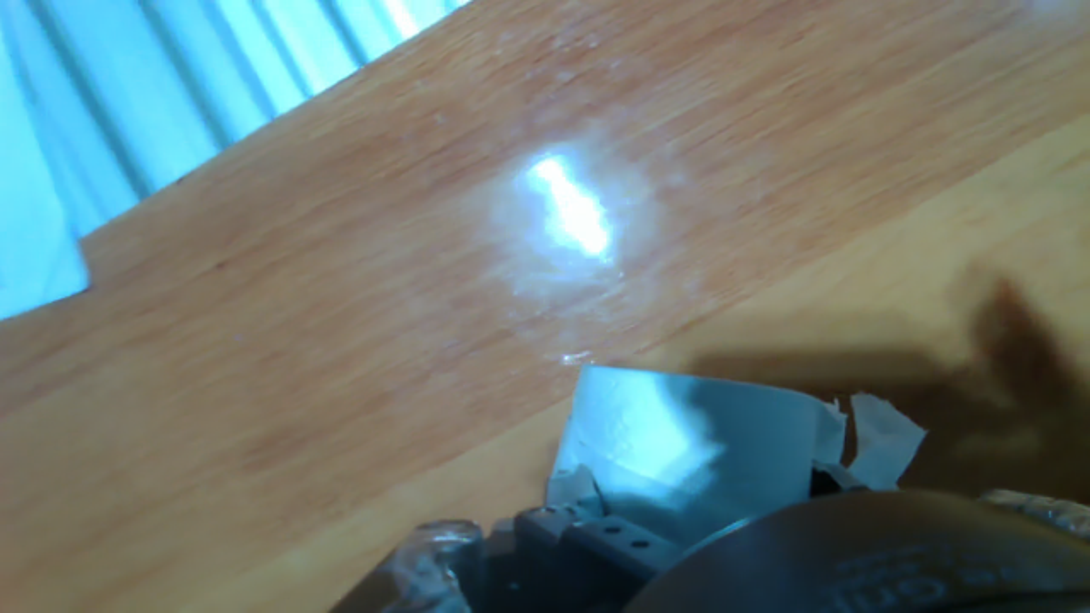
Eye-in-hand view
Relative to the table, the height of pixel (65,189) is 0.0 inches.
